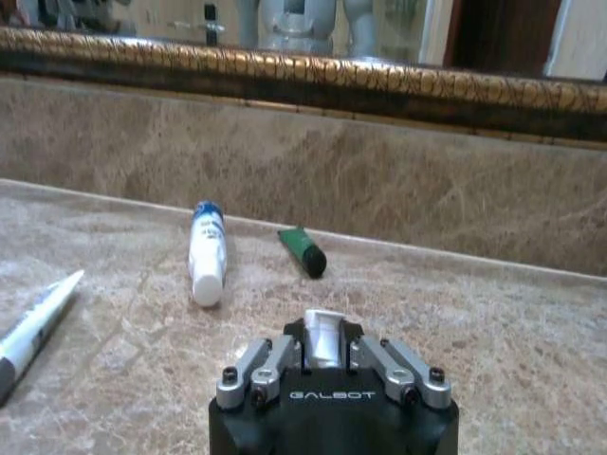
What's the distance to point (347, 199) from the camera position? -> roughly 43.6 centimeters
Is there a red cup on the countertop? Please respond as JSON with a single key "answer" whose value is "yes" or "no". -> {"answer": "no"}
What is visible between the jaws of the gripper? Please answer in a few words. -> A small, whitish object
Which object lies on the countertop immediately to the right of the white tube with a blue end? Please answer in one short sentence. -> A green tube with a black cap lies immediately to its right.
